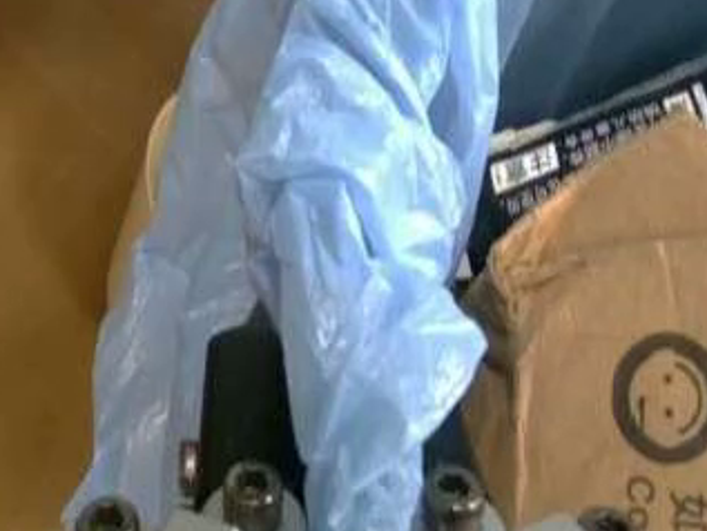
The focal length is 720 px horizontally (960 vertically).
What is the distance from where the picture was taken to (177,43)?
1174 millimetres

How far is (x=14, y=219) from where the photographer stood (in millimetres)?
918

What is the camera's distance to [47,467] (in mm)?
840

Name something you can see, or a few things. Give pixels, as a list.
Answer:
- blue bag [355, 262]

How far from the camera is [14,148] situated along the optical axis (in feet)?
3.109

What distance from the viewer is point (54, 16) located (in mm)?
1056

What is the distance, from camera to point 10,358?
2.811 feet

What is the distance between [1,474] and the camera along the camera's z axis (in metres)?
0.806

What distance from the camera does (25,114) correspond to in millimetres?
975
